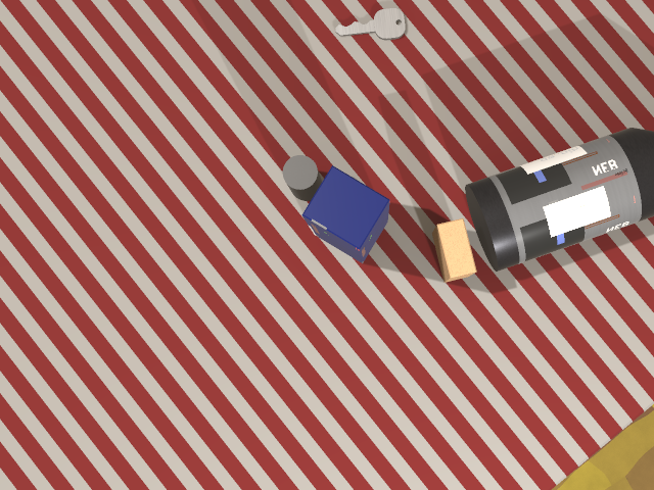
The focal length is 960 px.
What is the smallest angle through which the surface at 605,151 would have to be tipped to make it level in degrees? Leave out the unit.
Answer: 38
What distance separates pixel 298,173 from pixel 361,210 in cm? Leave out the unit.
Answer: 8
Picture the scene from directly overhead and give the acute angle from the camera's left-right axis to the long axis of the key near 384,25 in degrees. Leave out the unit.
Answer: 7
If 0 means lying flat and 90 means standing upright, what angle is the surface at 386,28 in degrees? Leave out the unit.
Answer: 0
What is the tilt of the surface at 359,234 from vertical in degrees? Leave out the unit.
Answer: 89
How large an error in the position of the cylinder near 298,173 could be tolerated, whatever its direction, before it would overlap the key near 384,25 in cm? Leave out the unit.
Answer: 10
